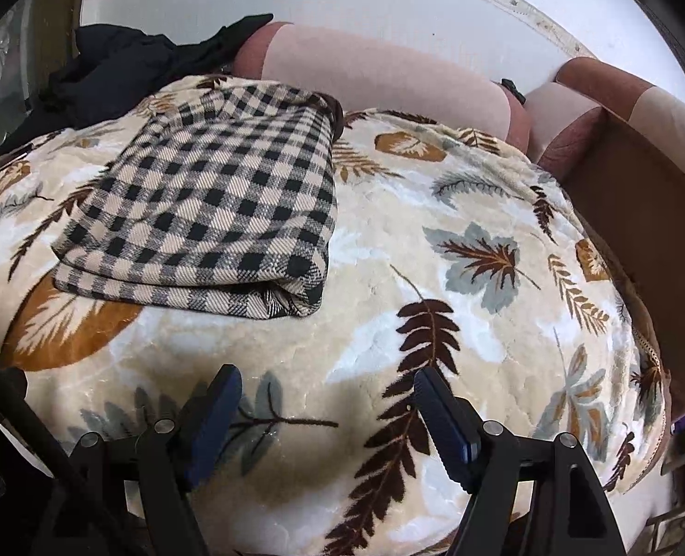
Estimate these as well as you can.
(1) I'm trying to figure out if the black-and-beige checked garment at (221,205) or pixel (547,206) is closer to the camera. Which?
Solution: the black-and-beige checked garment at (221,205)
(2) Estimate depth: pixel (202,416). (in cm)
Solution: ~7.2 centimetres
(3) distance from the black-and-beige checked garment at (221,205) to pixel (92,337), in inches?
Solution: ~5.2 inches
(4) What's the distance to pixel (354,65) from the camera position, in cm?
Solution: ~54.4 centimetres
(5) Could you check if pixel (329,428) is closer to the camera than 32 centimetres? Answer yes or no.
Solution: yes
